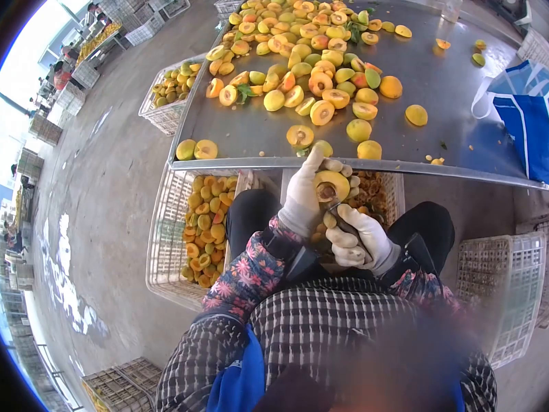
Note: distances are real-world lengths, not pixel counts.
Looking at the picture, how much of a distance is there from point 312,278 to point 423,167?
1.091 feet

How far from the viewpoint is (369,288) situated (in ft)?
1.249

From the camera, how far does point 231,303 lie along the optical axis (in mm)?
325

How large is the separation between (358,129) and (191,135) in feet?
1.548

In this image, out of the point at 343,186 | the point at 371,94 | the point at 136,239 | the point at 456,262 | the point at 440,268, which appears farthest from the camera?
the point at 136,239

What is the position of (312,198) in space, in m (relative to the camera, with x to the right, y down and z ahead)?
(0.057, -0.012, 0.314)

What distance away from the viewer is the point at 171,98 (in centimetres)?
95.8

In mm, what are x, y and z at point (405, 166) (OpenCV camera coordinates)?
(265, -80, 365)

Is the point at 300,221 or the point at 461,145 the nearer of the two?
the point at 300,221

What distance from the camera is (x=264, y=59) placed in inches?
23.44

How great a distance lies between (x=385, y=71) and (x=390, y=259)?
552 mm

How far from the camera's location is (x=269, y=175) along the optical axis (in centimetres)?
64.4

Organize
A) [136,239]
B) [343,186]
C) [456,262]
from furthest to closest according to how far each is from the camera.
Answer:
[136,239] > [456,262] > [343,186]

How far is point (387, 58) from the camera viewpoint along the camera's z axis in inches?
19.42

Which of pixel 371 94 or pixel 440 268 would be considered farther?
pixel 371 94

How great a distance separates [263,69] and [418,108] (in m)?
0.475

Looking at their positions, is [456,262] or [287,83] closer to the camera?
[287,83]

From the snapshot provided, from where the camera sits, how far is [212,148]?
0.527 m

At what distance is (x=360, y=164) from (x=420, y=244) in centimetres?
19.8

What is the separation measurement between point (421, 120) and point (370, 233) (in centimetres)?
35.4

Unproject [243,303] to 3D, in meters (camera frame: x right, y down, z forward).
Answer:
(-0.055, 0.163, 0.327)

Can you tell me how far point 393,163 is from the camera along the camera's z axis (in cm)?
37.5

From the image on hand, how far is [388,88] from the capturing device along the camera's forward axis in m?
0.434
